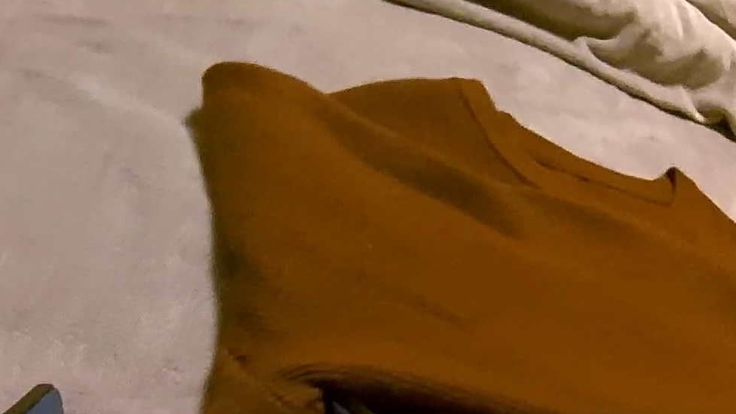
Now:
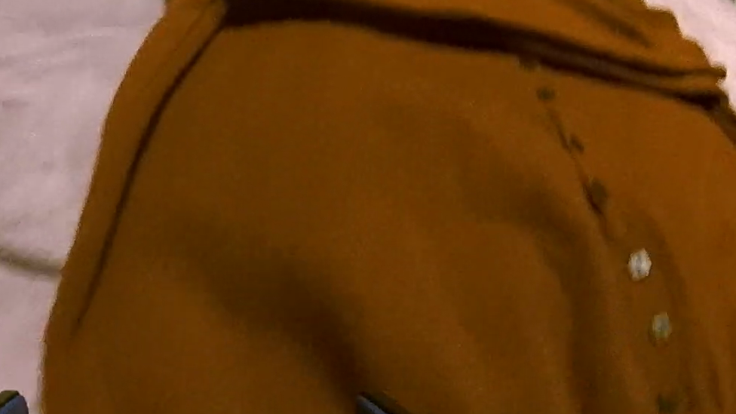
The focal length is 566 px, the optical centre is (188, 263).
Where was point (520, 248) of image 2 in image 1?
out of view
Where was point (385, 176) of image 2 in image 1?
out of view
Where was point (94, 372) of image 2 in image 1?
out of view
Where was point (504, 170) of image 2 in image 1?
out of view
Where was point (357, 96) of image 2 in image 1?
out of view
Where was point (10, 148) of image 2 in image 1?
out of view
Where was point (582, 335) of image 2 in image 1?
out of view
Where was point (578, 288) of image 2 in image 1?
out of view
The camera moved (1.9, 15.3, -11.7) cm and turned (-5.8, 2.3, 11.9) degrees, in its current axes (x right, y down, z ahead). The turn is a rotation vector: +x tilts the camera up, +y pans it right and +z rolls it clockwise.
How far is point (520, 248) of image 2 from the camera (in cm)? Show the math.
Same point in image 1: out of view, so can't triangulate
Depth by eye ≈ 18.9 cm
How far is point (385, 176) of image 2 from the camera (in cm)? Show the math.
Same point in image 1: out of view, so can't triangulate
Depth by eye ≈ 20.8 cm
